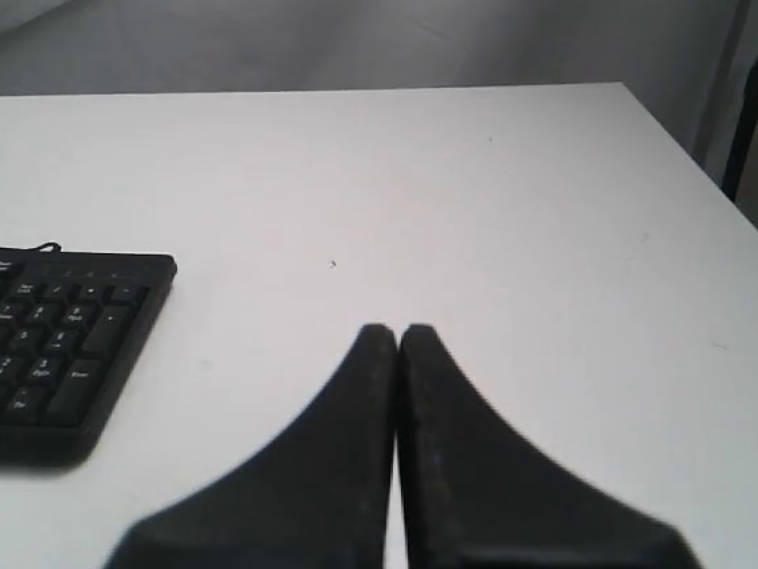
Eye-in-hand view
Q1. you're the gripper. is the keyboard seen at (57,321) less than 0.42 m from your fingertips? Yes or no?
A1. yes

